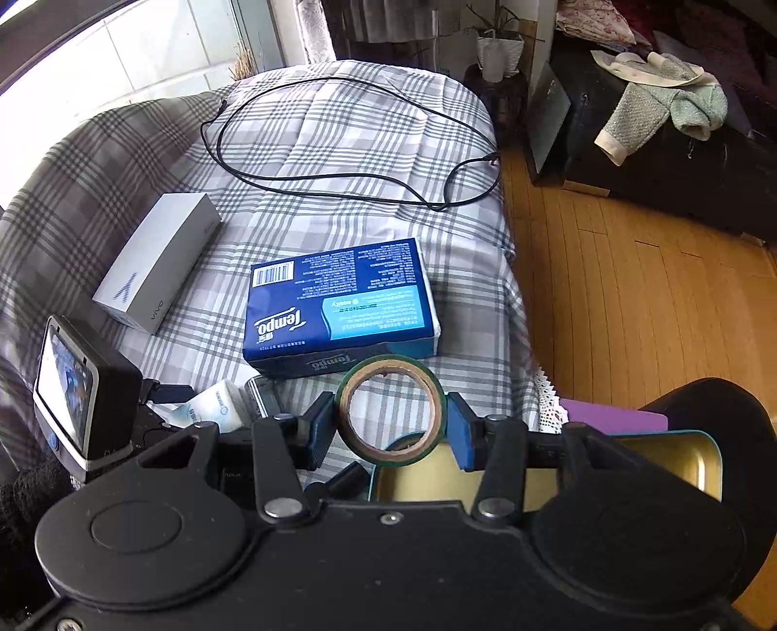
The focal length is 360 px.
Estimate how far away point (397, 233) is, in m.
0.38
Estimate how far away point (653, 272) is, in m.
0.79
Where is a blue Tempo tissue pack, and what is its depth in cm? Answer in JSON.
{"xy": [325, 312], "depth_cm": 28.2}
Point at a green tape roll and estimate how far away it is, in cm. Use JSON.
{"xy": [384, 364], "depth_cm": 13.6}
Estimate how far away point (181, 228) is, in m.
0.36
